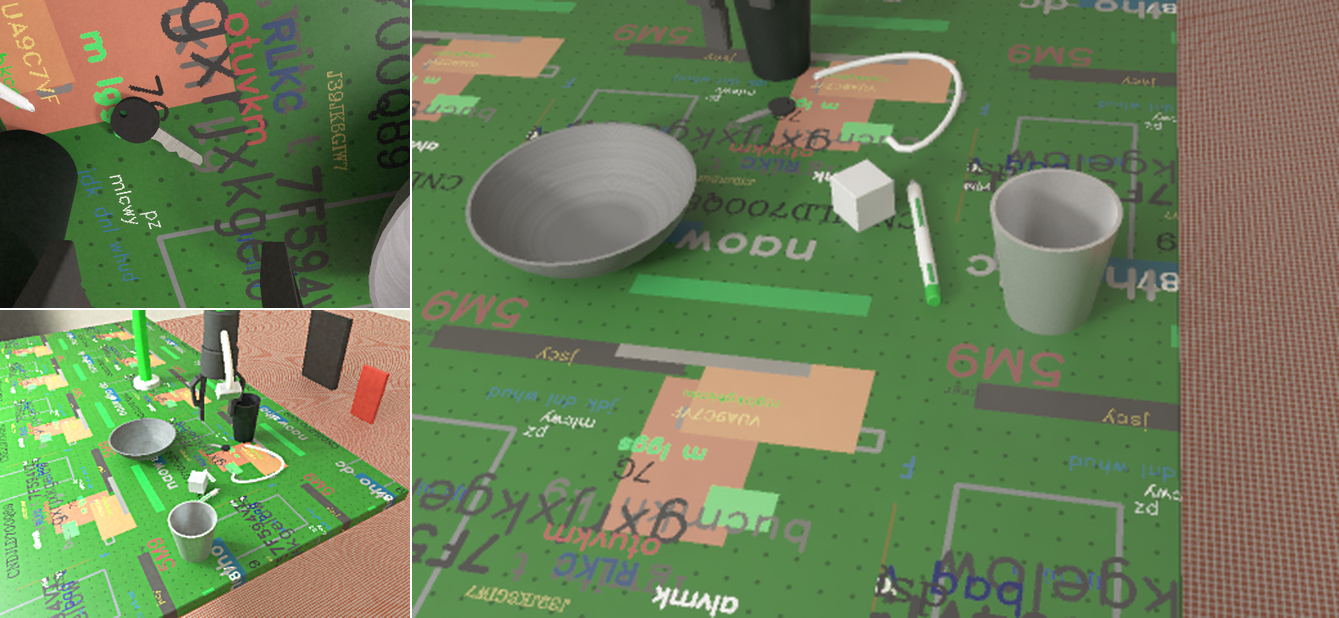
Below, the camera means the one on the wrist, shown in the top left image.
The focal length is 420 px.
1. What is the distance between the camera and the key at (147, 127)? Answer in a sentence.
The camera sees the key at (147, 127) at a depth of 21.7 cm.
2. Camera distance of the spot at (83, 169)? Tell me briefly.
The spot at (83, 169) is at a depth of 23.3 cm.
3. Estimate the real-world distance between the key at (147, 127) and the spot at (360, 110). Answer in a sentence.
The segment joining the key at (147, 127) and the spot at (360, 110) has a length of 11.1 cm.
4. what's the real distance the spot at (115, 9) to the spot at (374, 129)
Answer in a sentence.
A string stretched from the spot at (115, 9) to the spot at (374, 129) would measure 14.5 cm.
5. From the camera, how far is the spot at (106, 41)? Answer in a sentence.
In camera coordinates, the spot at (106, 41) has a depth of 19.8 cm.
6. What's the distance to the spot at (374, 129) from the camera position? Answer in a sentence.
Along the camera's viewing axis, the spot at (374, 129) is 22.5 cm out.
7. Find the real distance, not the image one, between the spot at (161, 79) and the spot at (106, 41). Answer in a sentence.
The distance from the spot at (161, 79) to the spot at (106, 41) is 3.1 cm.
